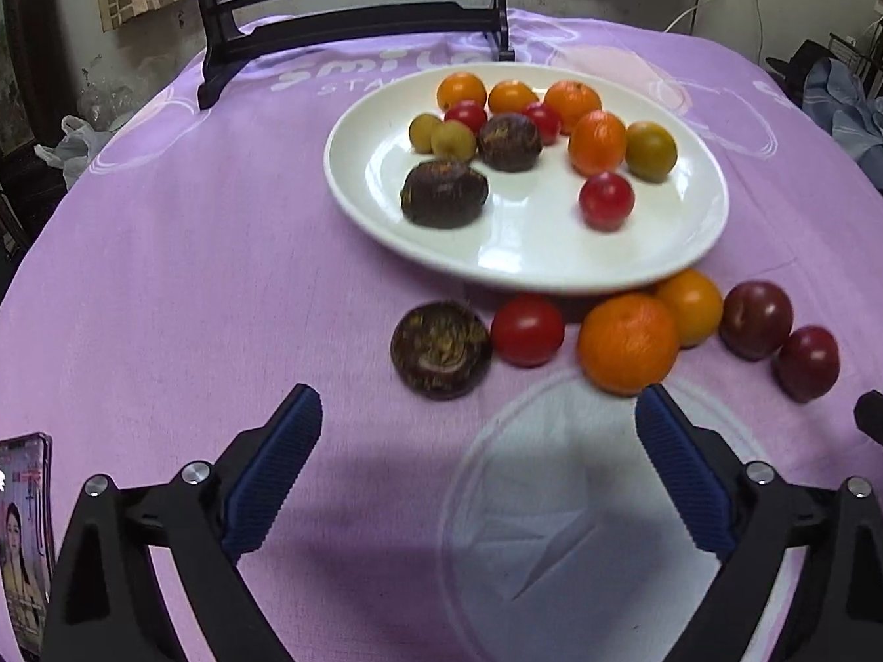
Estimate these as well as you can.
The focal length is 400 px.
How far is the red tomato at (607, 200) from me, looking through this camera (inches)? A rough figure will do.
It's 8 in away.
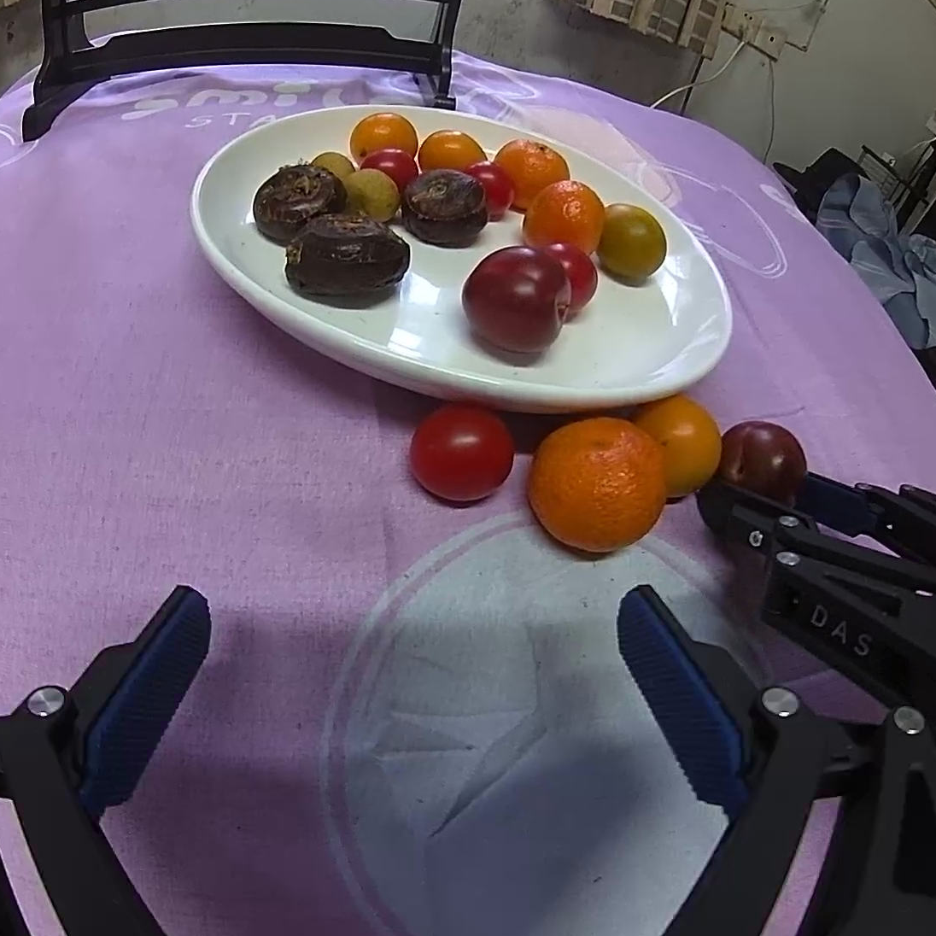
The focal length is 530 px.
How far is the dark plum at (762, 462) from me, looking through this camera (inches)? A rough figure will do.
It's 6 in away.
